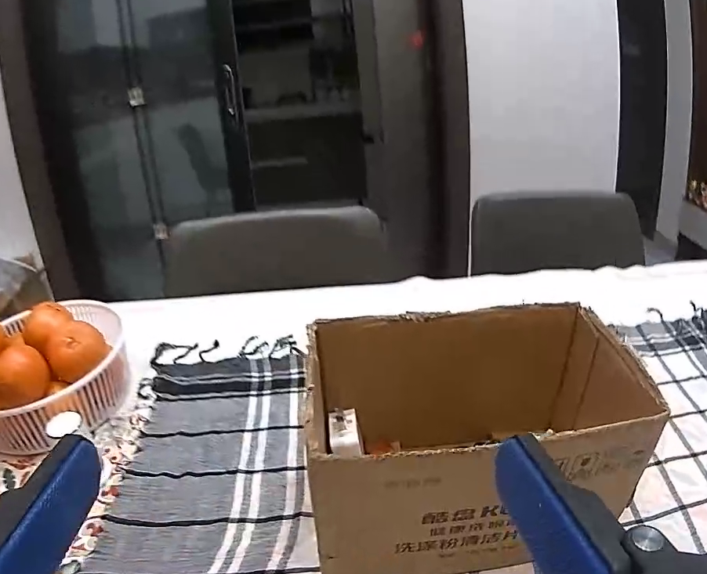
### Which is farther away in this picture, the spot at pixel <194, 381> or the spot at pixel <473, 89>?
That's the spot at pixel <473, 89>.

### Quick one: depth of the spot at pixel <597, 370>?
353 mm or so.

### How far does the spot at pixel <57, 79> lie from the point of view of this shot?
Roughly 1372 mm from the viewpoint.

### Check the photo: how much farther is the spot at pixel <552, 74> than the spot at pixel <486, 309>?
1020 mm.

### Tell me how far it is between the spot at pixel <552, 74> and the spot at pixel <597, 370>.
Close to 1379 mm.

